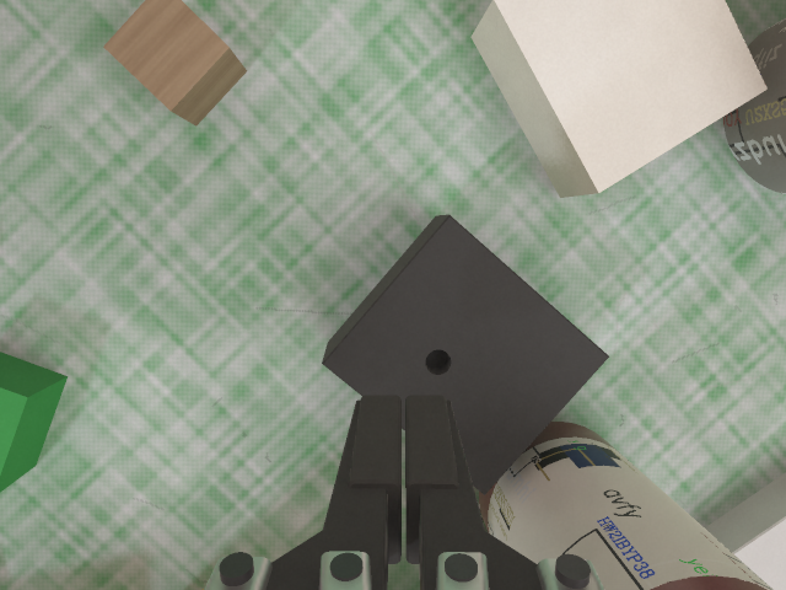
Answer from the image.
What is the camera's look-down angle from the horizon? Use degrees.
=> 82°.
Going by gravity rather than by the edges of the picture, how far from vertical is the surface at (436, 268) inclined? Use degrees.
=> 90°.
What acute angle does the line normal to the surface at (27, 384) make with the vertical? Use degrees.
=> 90°.
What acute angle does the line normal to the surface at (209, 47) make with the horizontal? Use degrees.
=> 90°.
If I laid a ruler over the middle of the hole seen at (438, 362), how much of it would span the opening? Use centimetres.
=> 0.8 centimeters.
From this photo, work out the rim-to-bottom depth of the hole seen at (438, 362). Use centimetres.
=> 0.8 centimeters.
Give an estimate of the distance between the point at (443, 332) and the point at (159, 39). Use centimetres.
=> 11.4 centimeters.
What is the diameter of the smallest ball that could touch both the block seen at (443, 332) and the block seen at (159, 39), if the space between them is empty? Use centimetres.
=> 7.7 centimeters.
